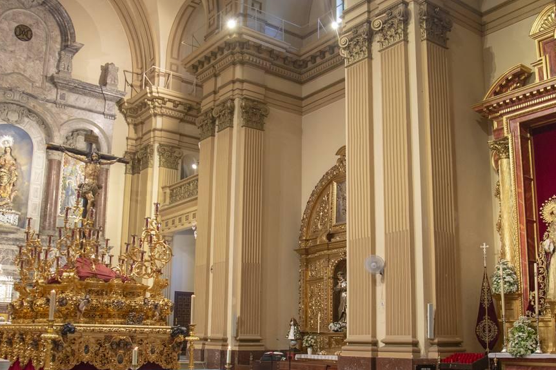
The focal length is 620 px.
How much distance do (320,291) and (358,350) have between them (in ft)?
14.5

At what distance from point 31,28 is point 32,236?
493 inches

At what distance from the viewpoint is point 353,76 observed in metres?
12.1

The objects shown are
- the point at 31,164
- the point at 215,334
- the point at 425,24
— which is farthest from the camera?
the point at 31,164

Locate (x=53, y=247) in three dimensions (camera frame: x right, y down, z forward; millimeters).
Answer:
(-7099, 1998, 19547)

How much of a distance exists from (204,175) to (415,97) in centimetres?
734

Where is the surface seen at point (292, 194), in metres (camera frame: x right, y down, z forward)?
(0.38, 0.27, 16.19)

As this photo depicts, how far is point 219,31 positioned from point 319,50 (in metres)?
2.73

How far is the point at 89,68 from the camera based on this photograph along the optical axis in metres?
21.7

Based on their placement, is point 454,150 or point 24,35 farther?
point 24,35

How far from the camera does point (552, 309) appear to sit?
9.91 metres

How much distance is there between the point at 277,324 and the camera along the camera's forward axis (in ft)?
49.9

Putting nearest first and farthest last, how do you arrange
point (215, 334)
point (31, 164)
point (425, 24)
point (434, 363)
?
point (434, 363)
point (425, 24)
point (215, 334)
point (31, 164)

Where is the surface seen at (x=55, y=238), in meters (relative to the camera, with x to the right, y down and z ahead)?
(-7.26, 1.74, 20.10)

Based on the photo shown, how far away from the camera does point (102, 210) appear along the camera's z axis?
816 inches

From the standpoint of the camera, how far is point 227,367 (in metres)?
14.0

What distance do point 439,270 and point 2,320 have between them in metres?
11.6

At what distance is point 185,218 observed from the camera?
61.1 feet

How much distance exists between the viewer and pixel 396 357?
9.94 meters

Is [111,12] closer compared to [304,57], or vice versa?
[304,57]

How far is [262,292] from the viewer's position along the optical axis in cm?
1498

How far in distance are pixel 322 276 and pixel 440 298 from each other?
5189 mm
